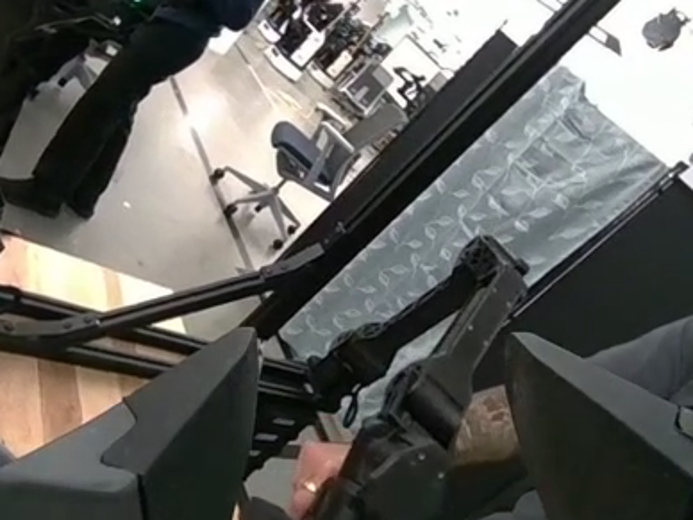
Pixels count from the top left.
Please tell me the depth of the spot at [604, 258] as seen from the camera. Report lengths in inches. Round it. The camera is 86 inches from the spot at [604, 258].
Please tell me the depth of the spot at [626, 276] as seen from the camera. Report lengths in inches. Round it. The camera is 84 inches from the spot at [626, 276].
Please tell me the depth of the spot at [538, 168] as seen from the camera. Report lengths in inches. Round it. The camera is 89 inches from the spot at [538, 168].
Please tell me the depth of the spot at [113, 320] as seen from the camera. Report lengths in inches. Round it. The camera is 25 inches from the spot at [113, 320].
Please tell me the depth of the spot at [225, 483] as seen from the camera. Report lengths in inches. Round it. The camera is 3 inches from the spot at [225, 483].
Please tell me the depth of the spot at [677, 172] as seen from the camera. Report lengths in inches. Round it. The camera is 84 inches from the spot at [677, 172].
